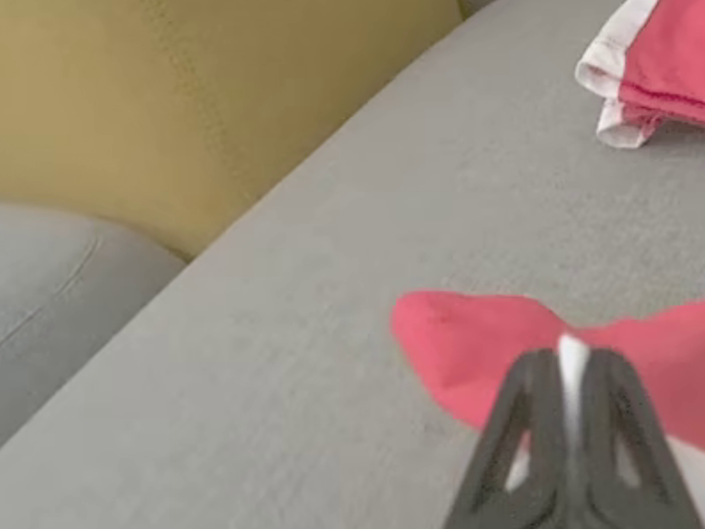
The depth of pixel (228, 439) is 12.7 inches.
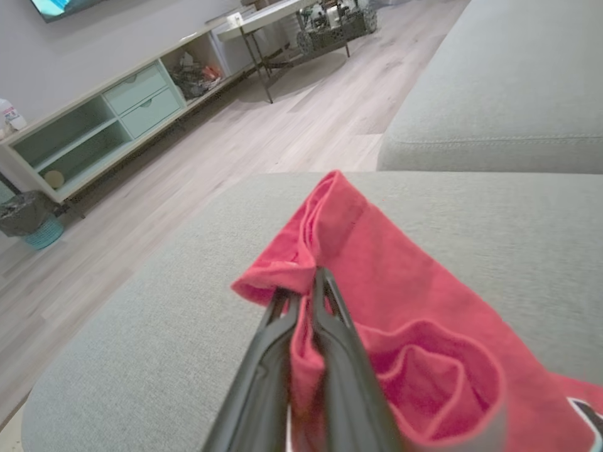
The depth of pixel (415, 66) is 63.5 inches.
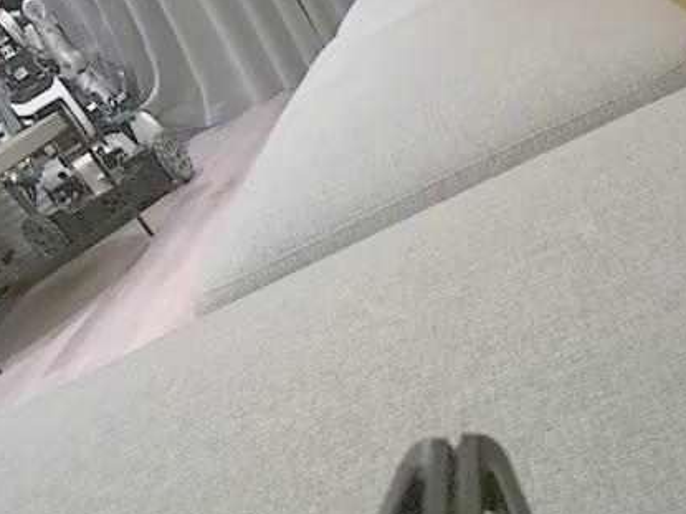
The depth of pixel (258, 503) is 12.6 inches.
